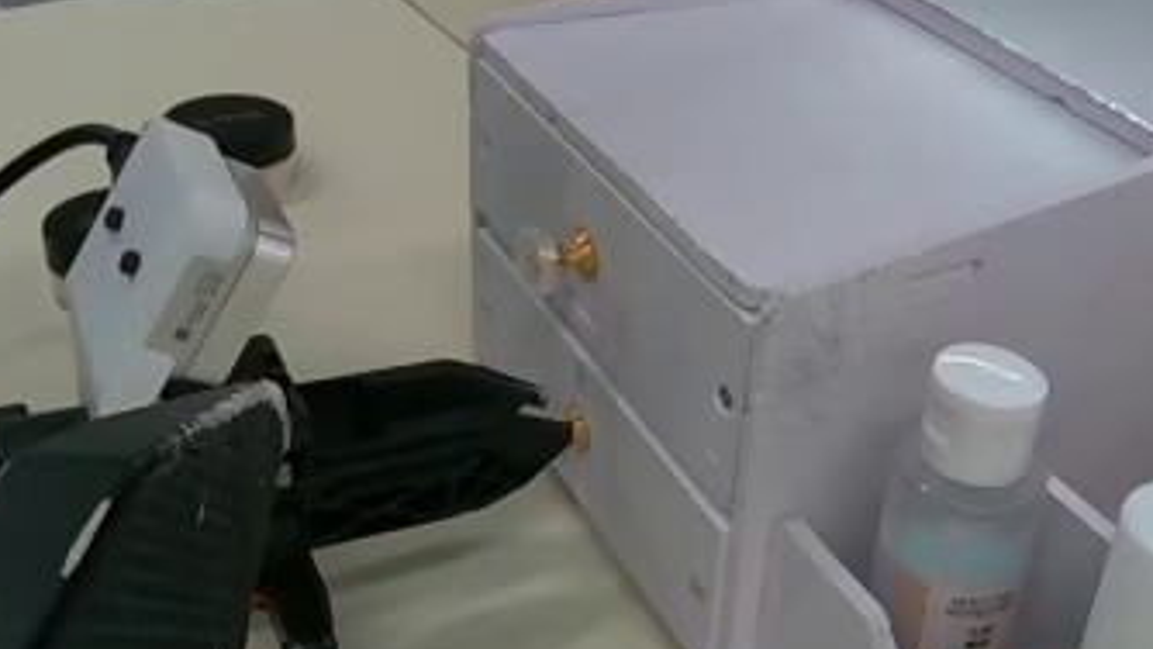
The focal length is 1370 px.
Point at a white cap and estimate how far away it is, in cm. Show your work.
Location: (989, 395)
Endpoints: (964, 484), (997, 350)
Apparent size = √((997 − 964)² + (484 − 350)²) = 138 px
Physical size ≈ 2.7 cm
Distance = focal length × physical size ÷ apparent size = 1370 × 2.7 ÷ 138 = 26.8 cm
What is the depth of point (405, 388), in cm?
32.5
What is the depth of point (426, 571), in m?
0.37
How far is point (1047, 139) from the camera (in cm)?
33.3
